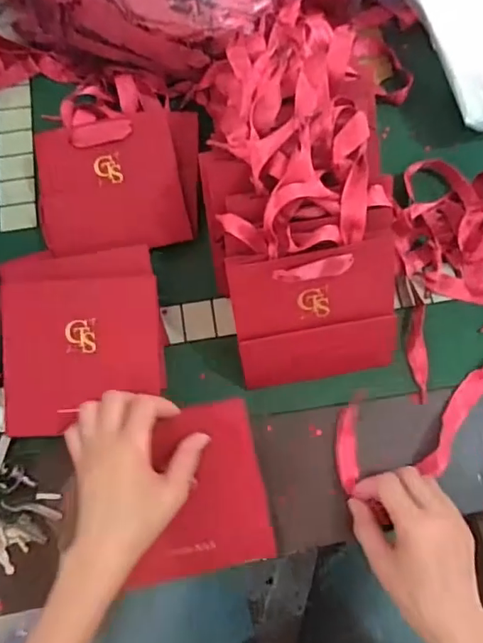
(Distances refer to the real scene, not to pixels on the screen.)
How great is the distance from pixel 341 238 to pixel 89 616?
329 millimetres

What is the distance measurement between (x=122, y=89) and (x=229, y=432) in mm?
368

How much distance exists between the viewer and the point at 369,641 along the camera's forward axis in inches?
19.96

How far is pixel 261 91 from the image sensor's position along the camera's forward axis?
440 mm

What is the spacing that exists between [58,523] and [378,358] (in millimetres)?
325

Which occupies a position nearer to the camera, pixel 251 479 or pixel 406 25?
pixel 251 479

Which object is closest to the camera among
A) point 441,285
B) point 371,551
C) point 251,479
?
point 371,551

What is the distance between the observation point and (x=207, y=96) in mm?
556

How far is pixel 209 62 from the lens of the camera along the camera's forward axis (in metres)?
0.53

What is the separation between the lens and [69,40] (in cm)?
55.2

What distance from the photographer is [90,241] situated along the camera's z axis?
51.4 centimetres

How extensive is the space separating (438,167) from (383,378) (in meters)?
0.23

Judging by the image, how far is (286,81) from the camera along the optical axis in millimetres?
448

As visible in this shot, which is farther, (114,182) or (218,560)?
(114,182)

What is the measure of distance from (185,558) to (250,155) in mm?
346

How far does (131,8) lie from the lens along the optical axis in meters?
0.50

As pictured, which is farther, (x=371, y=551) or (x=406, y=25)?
(x=406, y=25)

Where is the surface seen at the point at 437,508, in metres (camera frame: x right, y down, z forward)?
(0.152, 0.145, 0.398)

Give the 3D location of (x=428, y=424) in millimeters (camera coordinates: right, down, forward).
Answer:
(172, 95, 470)

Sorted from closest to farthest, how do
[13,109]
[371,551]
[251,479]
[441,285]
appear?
[371,551] → [251,479] → [441,285] → [13,109]

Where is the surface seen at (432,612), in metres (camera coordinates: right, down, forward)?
(0.141, 0.215, 0.378)

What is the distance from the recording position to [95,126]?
20.45 inches

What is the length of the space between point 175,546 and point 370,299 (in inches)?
10.66
